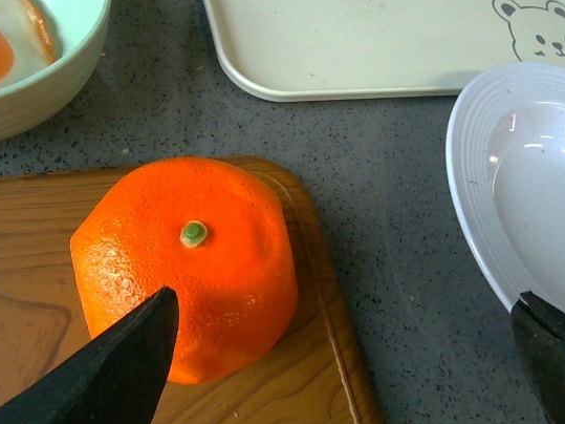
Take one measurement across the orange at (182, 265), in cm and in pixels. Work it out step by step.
True span ≈ 7.2 cm
Edge pixels: (162, 161), (206, 380)
Span in pixels = √((206 − 162)² + (380 − 161)²) = 223 px
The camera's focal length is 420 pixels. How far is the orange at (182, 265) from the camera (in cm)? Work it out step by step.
Distance = focal length × true span / span in pixels = 420 × 7.2 / 223 = 13.6 cm
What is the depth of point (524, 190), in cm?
26.3
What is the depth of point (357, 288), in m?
0.208
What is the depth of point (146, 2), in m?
0.247
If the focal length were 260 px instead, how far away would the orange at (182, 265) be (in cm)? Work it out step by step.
Distance = focal length × true span / span in pixels = 260 × 7.2 / 223 = 8.4 cm
